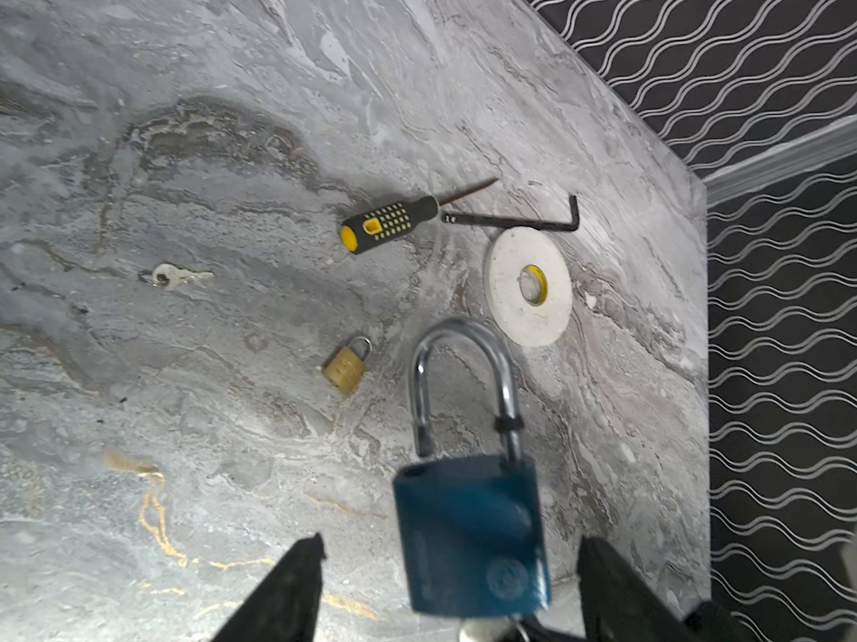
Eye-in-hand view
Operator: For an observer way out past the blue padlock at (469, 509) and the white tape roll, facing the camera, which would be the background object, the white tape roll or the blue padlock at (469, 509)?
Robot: the blue padlock
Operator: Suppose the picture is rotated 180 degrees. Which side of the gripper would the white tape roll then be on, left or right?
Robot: left
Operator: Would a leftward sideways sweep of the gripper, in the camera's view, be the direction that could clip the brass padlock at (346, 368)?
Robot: yes
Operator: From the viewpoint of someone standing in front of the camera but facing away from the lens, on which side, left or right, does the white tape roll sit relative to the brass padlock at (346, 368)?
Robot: right
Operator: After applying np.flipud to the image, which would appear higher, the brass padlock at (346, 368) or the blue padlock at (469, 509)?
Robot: the blue padlock
